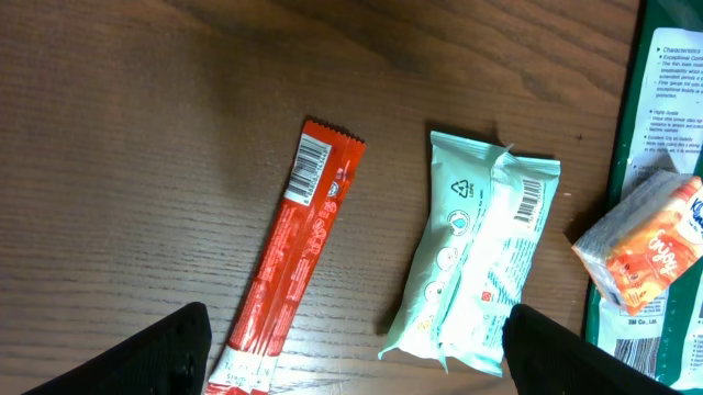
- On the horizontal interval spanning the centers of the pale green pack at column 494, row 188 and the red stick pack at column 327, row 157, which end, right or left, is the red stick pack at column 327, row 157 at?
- Left.
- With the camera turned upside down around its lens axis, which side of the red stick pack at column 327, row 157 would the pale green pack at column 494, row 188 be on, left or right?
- Left.
